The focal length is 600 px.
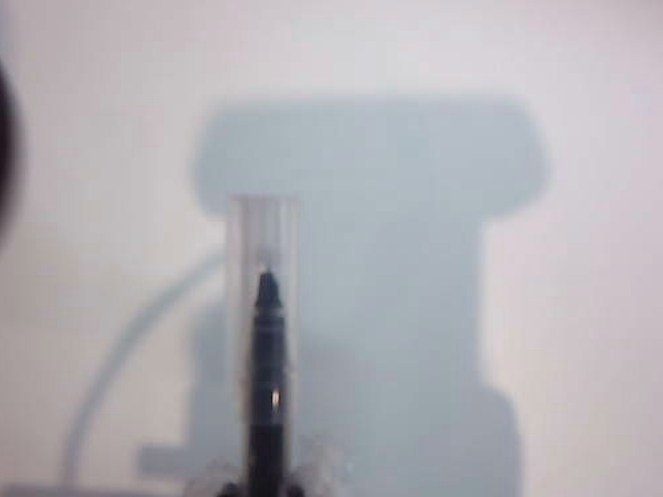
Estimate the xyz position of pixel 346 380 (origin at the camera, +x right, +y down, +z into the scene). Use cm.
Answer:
(0.4, 3.2, 14.7)

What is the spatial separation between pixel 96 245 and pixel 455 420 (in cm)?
10.0

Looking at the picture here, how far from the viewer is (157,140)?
15.5cm

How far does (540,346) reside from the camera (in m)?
0.142

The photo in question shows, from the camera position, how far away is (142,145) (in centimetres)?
15.5

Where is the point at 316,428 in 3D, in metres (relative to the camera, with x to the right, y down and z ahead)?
(-0.004, 0.044, 0.148)

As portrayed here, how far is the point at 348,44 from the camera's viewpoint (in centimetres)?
14.9

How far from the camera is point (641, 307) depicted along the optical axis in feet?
0.460

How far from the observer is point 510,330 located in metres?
0.143

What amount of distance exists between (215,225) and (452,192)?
59mm

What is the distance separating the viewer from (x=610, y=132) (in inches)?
5.59

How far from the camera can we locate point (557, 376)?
142 millimetres

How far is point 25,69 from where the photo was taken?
0.523ft

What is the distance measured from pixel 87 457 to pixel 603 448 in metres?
0.127

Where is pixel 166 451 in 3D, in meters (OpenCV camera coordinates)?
(-0.042, 0.051, 0.152)

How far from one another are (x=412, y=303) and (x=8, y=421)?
110 millimetres

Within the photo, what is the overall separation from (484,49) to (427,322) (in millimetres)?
66

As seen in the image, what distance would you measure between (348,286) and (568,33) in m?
0.078
